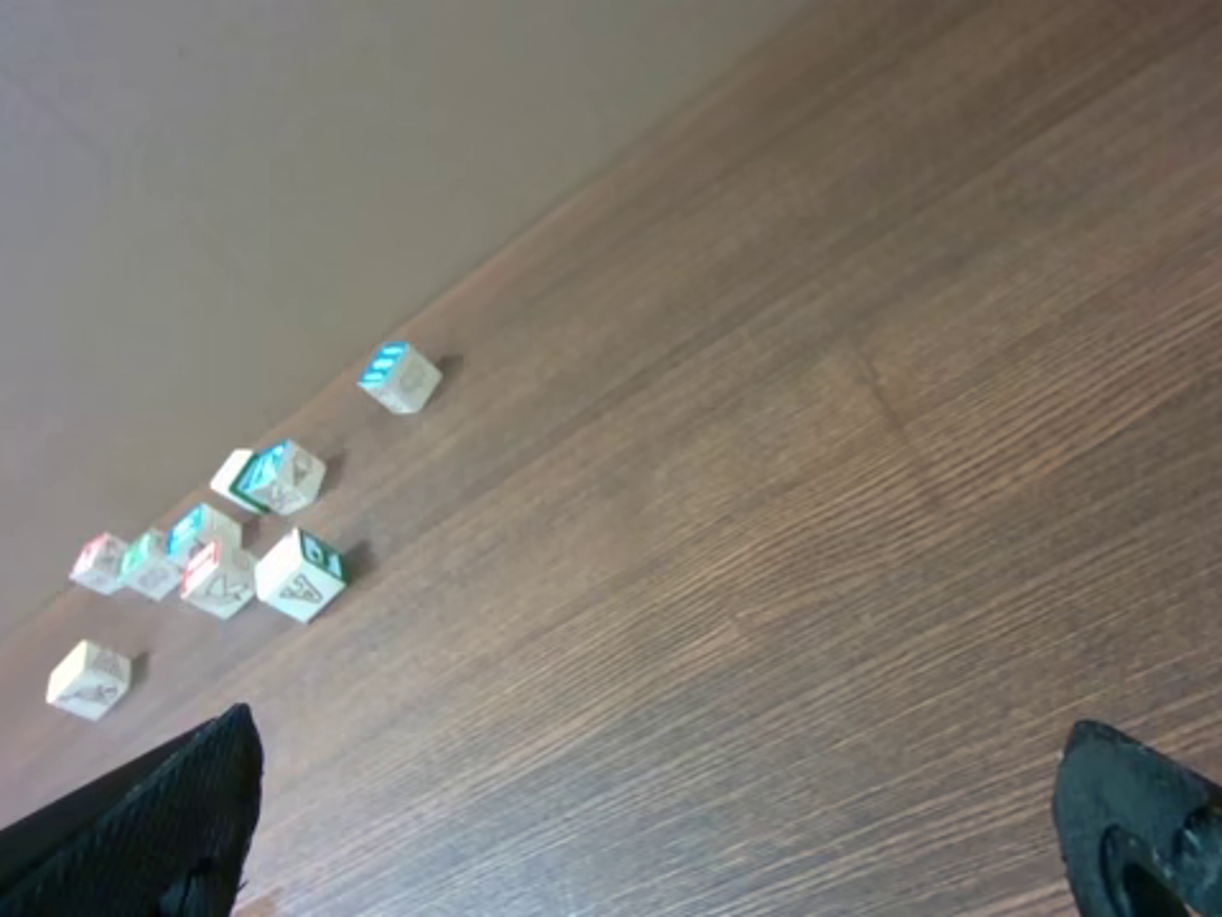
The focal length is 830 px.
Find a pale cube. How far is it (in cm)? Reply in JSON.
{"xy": [87, 686], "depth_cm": 48.3}
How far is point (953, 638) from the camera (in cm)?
22.4
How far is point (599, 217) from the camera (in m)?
0.50
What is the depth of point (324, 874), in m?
0.31
